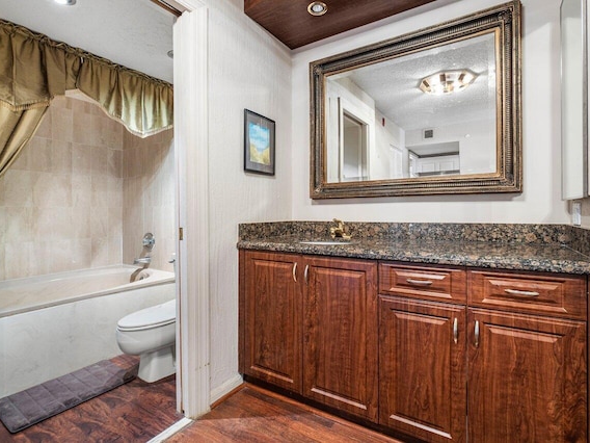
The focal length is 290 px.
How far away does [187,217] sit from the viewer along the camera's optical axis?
1572mm

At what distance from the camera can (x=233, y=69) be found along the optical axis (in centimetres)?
183

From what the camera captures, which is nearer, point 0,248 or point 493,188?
point 493,188

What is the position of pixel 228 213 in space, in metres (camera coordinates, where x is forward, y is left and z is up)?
(1.78, 0.40, 0.05)

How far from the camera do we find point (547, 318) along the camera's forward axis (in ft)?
3.31

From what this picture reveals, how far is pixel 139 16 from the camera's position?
2.00 metres

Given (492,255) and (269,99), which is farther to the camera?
(269,99)

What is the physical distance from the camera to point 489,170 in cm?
160

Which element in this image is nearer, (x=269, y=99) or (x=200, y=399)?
(x=200, y=399)

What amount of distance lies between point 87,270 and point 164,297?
108 centimetres

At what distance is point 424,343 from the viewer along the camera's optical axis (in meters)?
1.24

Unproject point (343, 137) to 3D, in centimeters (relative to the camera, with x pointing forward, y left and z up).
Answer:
(213, -36, 61)

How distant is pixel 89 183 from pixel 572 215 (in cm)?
398

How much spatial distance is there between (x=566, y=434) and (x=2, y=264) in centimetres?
388

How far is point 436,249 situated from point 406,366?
0.55m

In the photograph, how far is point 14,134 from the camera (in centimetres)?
224

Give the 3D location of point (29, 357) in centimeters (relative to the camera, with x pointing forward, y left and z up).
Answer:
(191, 166, -85)

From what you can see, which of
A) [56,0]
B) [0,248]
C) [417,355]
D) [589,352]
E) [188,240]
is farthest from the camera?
[0,248]

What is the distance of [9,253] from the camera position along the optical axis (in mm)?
2718

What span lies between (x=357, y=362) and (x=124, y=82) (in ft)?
9.50

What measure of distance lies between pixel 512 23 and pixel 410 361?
5.92 feet

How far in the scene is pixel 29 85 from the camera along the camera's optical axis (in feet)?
7.03

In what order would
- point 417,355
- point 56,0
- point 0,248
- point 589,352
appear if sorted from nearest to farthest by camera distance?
point 589,352, point 417,355, point 56,0, point 0,248
